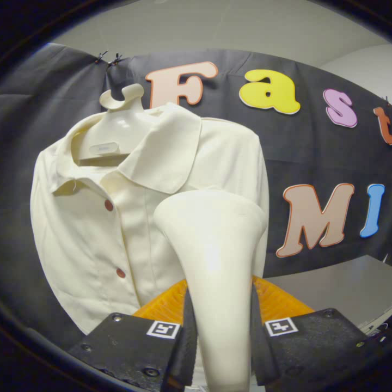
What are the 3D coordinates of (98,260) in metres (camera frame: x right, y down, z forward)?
(-0.136, 0.095, 0.194)

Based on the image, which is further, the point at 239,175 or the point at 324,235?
the point at 324,235

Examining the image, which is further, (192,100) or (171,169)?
(192,100)

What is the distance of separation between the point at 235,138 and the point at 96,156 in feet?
0.585

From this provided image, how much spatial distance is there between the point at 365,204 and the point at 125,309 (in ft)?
2.883

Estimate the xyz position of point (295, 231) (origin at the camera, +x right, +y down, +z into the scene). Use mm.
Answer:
(334, 140, 518)

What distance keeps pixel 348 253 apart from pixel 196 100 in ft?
3.101

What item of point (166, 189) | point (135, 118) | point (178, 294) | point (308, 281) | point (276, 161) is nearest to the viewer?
point (178, 294)

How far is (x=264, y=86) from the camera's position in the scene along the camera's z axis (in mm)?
467

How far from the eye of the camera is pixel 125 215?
18.4 cm

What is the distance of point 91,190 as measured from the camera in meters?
0.186

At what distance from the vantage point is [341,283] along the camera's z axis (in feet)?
0.941

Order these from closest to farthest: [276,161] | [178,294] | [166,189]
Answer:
[178,294]
[166,189]
[276,161]

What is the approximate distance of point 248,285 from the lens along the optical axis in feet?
0.325

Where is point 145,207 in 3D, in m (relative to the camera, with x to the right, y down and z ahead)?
(-0.055, 0.014, 0.184)

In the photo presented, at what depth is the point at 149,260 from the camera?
0.186 m

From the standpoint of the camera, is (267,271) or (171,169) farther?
(267,271)

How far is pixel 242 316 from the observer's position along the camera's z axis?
80 mm

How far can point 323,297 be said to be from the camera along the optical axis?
260 mm

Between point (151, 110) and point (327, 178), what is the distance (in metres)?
0.586

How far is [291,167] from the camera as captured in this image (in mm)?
493

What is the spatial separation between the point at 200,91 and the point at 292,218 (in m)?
0.586

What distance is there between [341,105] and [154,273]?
2.844 feet
